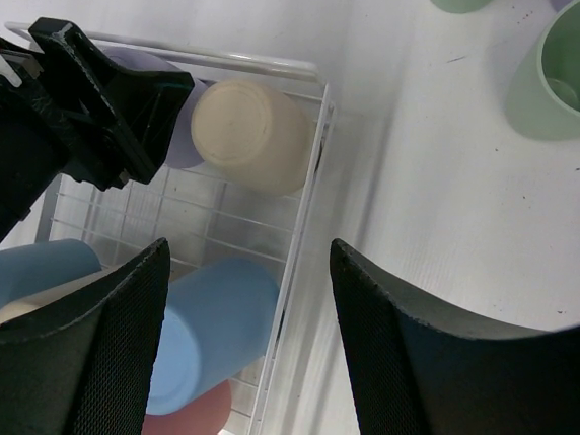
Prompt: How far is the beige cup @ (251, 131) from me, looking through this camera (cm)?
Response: Approximately 22.4 cm.

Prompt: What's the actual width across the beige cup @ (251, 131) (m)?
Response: Around 0.060 m across.

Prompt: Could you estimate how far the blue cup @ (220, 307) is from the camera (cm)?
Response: Somewhere near 22.4 cm.

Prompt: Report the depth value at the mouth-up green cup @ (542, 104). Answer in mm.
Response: Looks like 242 mm.

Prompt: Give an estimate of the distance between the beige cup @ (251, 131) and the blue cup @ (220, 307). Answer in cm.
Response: It comes to 10.1 cm.

